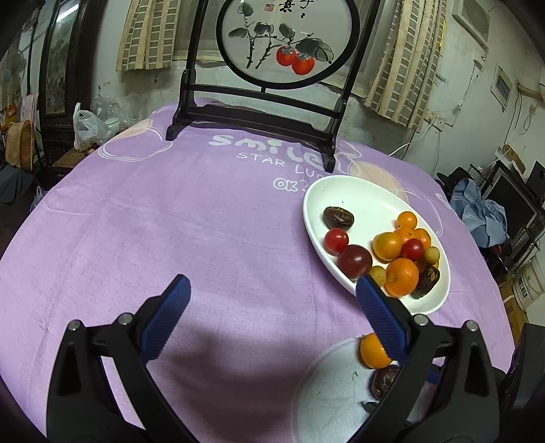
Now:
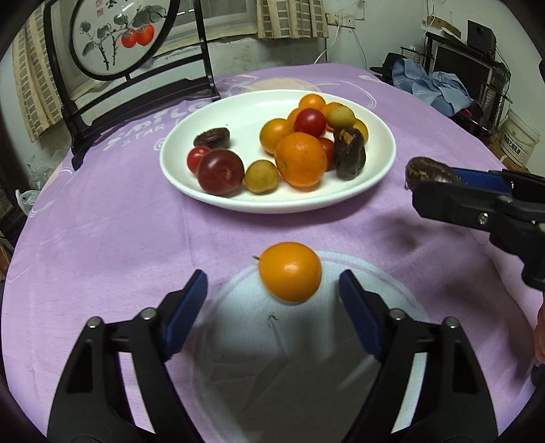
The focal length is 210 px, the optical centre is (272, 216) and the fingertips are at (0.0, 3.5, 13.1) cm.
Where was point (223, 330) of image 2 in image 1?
[324, 375]
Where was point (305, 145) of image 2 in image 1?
[412, 272]
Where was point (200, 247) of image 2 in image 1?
[321, 312]
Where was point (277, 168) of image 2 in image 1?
[386, 276]
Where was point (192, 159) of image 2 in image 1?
[334, 239]
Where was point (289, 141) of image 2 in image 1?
[405, 266]
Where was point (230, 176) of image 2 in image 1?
[363, 272]
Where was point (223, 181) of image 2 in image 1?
[359, 273]
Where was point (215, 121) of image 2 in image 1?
[335, 194]
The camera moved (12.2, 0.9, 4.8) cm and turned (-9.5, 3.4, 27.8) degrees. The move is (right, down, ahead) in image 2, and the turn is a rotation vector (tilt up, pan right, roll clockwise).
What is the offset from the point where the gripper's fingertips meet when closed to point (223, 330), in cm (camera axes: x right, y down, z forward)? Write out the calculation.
In image 1: (324, 375)
Lens distortion: too large to triangulate
Estimated depth ≈ 11.4 cm
Right of the camera ≈ -3.0 cm
Down from the camera ≈ 7.1 cm
From the fingertips = (right, down, depth) − fingertips = (-3.0, 7.1, 11.4) − (0.0, 3.5, 13.1) = (-3.0, 3.6, -1.7) cm
Between the fingers? no
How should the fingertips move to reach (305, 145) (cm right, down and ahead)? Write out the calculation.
In image 1: (412, 272)
Lens distortion: too large to triangulate
Estimated depth ≈ 15.1 cm
Right of the camera ≈ 2.5 cm
Down from the camera ≈ -5.4 cm
From the fingertips = (right, down, depth) − fingertips = (2.5, -5.4, 15.1) − (0.0, 3.5, 13.1) = (2.5, -8.9, 2.0) cm
Between the fingers? no
